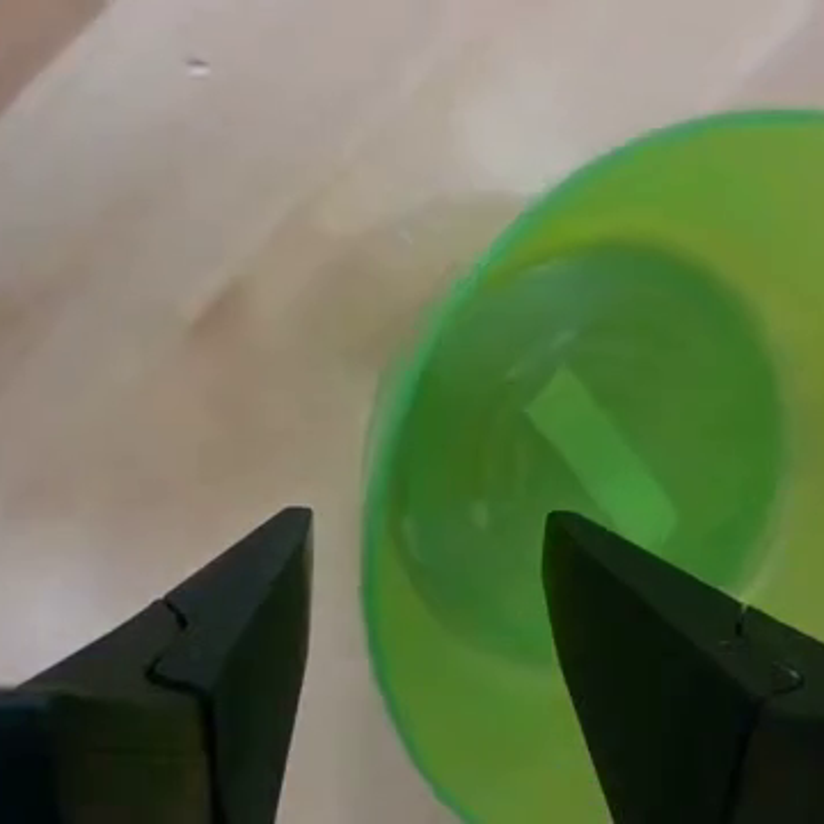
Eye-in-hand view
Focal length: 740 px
Tell me the horizontal and vertical moves to align the end effector with the lime green bowl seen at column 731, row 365.
Answer: 6.5 centimeters to the right; 1.3 centimeters up.
Along the approach axis only, how far from the fingertips to the lime green bowl?
Answer: About 5.3 centimeters.
